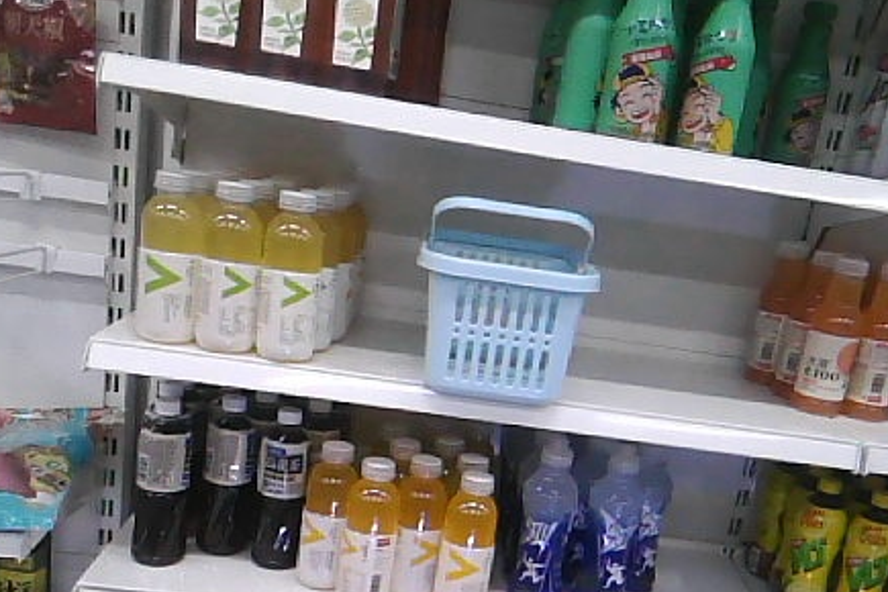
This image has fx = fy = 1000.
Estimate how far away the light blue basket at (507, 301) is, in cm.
107.6
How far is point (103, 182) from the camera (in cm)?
137.0
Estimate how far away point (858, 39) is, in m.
1.357
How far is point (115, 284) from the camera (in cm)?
139.5
